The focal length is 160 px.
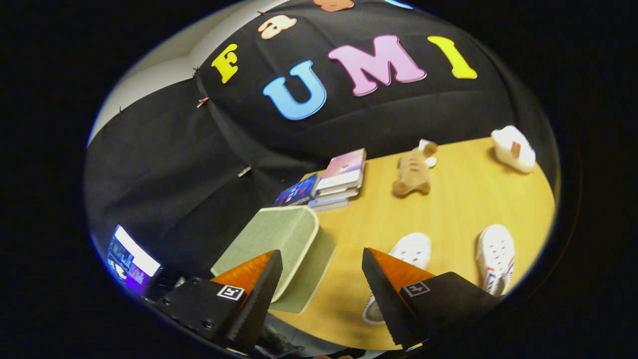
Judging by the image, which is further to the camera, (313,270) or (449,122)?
(449,122)

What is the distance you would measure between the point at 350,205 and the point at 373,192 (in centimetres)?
9.7

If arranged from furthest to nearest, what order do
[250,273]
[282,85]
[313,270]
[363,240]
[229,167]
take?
[229,167] → [282,85] → [363,240] → [313,270] → [250,273]

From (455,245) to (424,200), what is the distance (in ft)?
0.618

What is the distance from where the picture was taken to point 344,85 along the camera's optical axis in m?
0.591

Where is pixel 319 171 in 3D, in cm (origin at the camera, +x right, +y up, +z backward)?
(-2.4, 10.4, -100.2)

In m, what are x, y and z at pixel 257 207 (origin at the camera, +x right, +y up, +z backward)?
(-0.477, -0.180, -1.111)

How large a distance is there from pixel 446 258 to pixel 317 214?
46.6cm

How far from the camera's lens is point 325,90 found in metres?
0.636

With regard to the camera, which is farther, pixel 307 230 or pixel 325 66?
pixel 325 66

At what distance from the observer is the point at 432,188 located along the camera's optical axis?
1.389 feet

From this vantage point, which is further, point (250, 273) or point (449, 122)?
point (449, 122)

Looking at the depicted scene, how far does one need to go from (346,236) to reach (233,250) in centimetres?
32.2

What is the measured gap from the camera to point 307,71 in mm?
583

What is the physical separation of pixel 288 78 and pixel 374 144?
1.898 ft

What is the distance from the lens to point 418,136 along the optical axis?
2.057 ft

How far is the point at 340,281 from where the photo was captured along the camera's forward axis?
1.040ft

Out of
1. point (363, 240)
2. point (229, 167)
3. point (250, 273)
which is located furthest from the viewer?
point (229, 167)

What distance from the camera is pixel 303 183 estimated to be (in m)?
0.752

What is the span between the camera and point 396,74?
47.8cm

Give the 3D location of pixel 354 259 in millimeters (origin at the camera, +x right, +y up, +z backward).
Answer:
(76, -206, -362)

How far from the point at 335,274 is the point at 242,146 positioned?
1.077 metres

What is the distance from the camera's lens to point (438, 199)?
37.6cm
